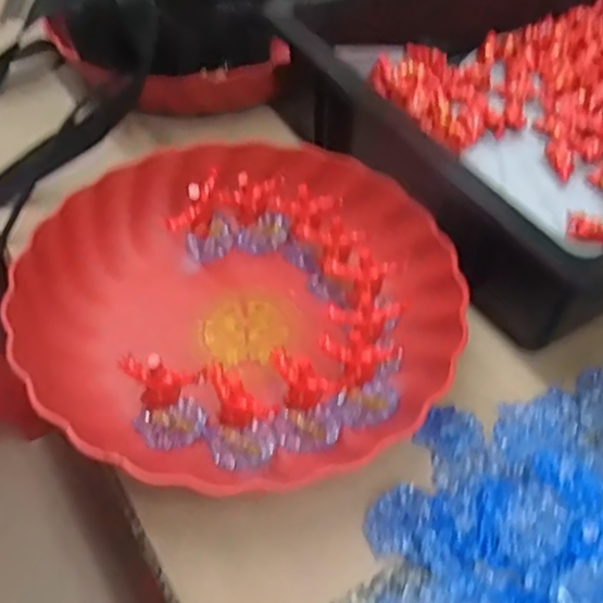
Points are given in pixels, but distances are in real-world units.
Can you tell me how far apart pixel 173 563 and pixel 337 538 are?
0.270 ft

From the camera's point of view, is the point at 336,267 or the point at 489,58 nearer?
the point at 336,267

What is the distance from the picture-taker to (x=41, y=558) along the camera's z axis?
1.016 meters

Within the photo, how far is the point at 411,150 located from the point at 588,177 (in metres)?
0.173

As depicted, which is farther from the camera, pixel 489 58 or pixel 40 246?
pixel 489 58

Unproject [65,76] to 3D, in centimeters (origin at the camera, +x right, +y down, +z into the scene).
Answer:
(-20.0, -19.1, 58.5)

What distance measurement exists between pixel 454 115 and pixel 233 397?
1.081 ft

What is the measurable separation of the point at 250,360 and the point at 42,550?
31.64 inches

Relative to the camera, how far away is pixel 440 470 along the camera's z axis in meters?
0.355

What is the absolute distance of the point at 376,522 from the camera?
33.2 centimetres

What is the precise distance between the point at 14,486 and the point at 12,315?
0.832m

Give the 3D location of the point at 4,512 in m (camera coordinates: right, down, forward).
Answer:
(-0.465, 0.331, 1.055)

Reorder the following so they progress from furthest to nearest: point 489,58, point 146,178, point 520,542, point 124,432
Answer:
point 489,58 > point 146,178 > point 124,432 > point 520,542

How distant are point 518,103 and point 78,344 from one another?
1.285 feet

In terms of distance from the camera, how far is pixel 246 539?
1.094ft

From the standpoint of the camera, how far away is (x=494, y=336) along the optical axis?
0.420 metres

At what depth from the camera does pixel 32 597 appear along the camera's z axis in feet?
3.240

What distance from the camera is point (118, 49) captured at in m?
0.452

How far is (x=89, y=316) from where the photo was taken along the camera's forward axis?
0.396m

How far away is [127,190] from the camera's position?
1.422ft

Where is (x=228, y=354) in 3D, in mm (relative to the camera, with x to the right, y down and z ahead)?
(-43, 31, 396)

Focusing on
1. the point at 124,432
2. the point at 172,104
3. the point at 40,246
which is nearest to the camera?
the point at 124,432

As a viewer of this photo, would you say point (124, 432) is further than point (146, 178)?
No
